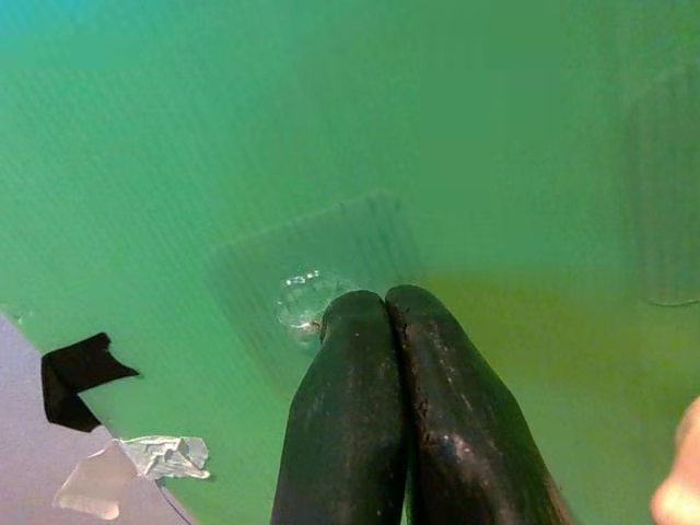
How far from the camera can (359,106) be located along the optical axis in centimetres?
9.3

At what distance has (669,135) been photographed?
0.091 m

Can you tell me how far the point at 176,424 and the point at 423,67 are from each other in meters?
0.140

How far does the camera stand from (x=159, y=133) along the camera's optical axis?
0.100 metres

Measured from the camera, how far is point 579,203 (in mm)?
100

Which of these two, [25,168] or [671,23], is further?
[25,168]

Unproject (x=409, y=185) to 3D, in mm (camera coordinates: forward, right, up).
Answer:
(100, 14, 16)

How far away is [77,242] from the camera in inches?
4.64

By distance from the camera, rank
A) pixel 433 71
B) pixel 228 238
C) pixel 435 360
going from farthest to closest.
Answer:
pixel 228 238 → pixel 433 71 → pixel 435 360

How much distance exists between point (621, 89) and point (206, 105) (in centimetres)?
8.6

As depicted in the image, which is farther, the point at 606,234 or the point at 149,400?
the point at 149,400

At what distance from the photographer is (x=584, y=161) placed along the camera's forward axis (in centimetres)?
9.5

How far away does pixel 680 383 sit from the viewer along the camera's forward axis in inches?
4.81

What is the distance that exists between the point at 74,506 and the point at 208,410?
6.5 centimetres

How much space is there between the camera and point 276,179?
0.338 ft

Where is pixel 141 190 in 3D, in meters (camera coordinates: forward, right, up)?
(0.108, -0.051, 0.016)

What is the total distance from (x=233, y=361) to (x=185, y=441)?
0.049m
